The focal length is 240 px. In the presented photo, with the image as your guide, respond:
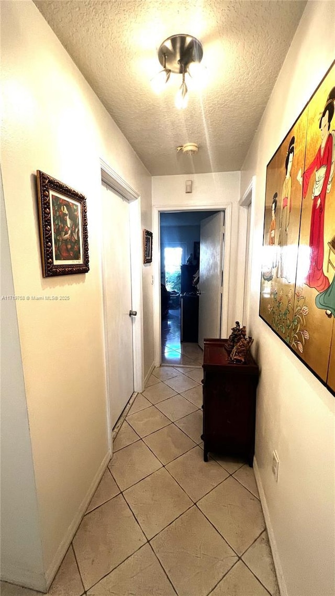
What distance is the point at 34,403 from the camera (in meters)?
0.91

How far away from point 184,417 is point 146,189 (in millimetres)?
2303

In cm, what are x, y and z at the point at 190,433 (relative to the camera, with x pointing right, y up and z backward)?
(19, -110, -192)

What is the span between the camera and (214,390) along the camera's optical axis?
61.8 inches

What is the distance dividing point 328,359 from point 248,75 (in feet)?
4.79

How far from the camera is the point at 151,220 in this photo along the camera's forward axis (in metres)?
2.73

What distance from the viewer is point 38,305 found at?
3.00 feet

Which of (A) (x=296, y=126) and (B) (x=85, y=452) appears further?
(B) (x=85, y=452)

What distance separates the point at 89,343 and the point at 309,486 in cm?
113

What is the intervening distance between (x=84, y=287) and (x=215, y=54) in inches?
50.9

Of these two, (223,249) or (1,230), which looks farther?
(223,249)

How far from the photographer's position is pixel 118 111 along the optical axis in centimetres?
151

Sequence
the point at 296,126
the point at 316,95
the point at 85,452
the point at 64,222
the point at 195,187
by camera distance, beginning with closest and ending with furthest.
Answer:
the point at 316,95 < the point at 296,126 < the point at 64,222 < the point at 85,452 < the point at 195,187

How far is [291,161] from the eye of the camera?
3.04ft

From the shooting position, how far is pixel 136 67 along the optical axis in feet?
3.82

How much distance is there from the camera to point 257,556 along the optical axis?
3.64 ft

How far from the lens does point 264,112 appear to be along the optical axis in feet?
4.97

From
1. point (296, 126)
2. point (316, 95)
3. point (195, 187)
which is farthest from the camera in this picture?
point (195, 187)

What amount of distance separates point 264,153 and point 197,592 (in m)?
2.26

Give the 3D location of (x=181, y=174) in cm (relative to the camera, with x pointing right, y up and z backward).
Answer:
(16, 139, -264)

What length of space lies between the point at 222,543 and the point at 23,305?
1.47m

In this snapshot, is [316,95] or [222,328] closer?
[316,95]

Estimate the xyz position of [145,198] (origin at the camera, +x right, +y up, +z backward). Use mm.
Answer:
(-233, 1046, -2469)
